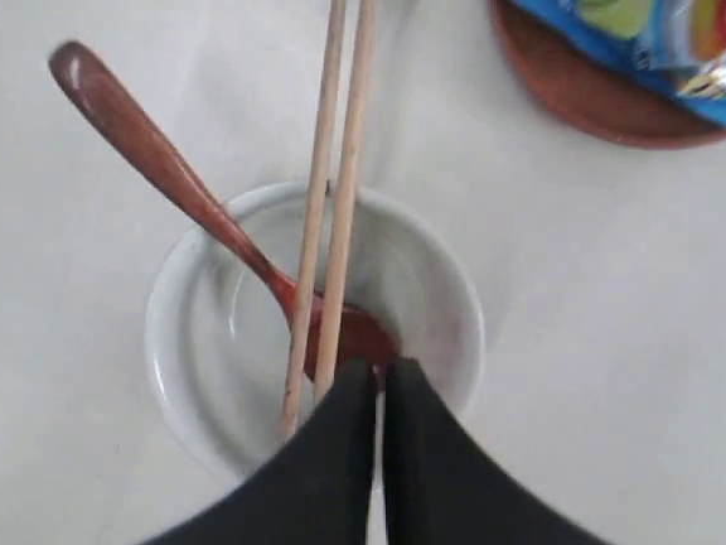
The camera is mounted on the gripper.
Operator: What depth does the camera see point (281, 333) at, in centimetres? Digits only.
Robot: 28.1
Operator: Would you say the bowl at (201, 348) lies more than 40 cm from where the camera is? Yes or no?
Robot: No
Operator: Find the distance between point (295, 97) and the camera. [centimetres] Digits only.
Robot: 26.1
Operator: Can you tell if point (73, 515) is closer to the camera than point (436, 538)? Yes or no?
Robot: No
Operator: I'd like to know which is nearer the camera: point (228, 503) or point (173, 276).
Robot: point (228, 503)
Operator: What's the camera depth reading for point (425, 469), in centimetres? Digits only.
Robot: 7.8
